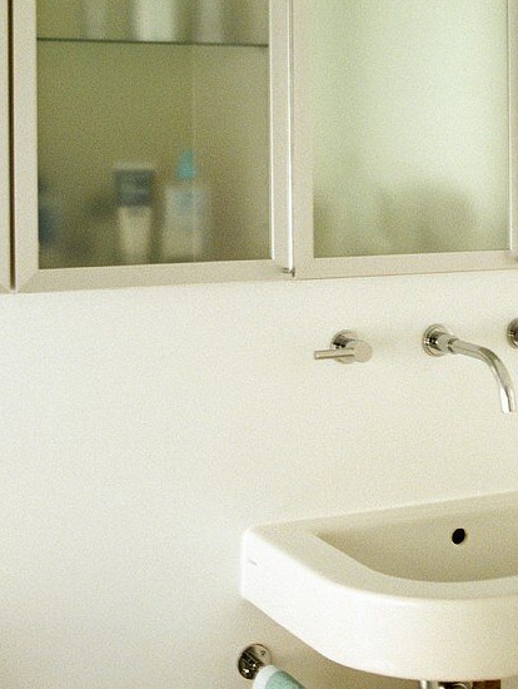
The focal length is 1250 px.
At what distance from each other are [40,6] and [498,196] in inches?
29.2

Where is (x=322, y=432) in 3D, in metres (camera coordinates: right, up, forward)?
(0.10, -0.13, 1.88)

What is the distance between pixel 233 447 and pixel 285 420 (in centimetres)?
9

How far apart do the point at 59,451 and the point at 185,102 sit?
1.66ft

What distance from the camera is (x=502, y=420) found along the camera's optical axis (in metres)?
2.00

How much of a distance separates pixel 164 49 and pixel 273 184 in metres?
0.23

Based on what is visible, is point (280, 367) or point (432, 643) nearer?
point (432, 643)

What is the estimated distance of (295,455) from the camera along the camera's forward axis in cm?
186

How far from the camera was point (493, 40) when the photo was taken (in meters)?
1.88

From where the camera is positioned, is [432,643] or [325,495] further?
[325,495]

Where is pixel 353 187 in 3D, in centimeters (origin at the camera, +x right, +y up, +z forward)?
(14, 23, 180)

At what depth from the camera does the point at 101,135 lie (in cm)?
165

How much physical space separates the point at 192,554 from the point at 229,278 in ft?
1.33

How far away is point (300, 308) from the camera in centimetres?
183

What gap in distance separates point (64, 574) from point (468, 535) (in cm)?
61

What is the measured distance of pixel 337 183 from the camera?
5.85 feet

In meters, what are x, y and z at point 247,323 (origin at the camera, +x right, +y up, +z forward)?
(-0.02, 0.03, 1.80)

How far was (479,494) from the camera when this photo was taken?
78.5 inches

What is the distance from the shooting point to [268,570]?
174 centimetres

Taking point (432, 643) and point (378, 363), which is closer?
point (432, 643)

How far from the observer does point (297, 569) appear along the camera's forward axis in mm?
1638
